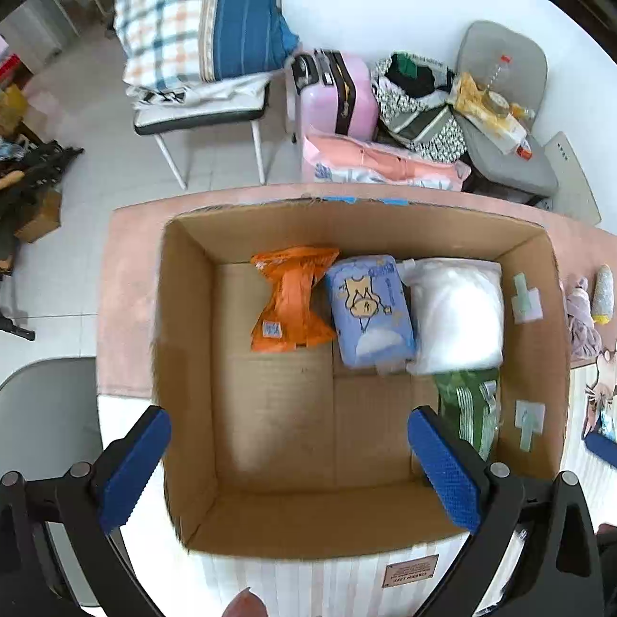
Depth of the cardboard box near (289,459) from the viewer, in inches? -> 10.8 in
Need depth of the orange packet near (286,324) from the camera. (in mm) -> 247 mm
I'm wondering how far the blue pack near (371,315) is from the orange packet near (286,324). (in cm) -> 7.9 cm
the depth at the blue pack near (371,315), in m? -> 0.259 m
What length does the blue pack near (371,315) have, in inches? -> 4.0 in
